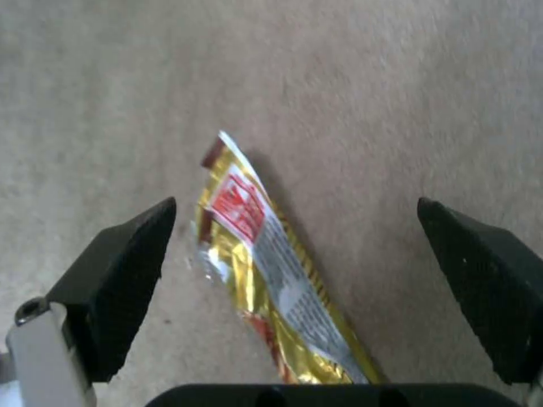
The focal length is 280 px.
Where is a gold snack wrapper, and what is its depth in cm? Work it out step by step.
Position in the image: (272, 271)
Edge pixels: (233, 300), (307, 252)
Apparent span = sqrt((307 - 233)^2 + (300 - 252)^2) = 88 px
True span ≈ 5.3 cm
Depth = focal length * true span / apparent span = 280 * 5.3 / 88 = 16.9 cm
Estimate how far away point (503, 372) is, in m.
0.08
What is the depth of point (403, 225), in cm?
19.1
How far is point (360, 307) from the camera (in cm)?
19.0
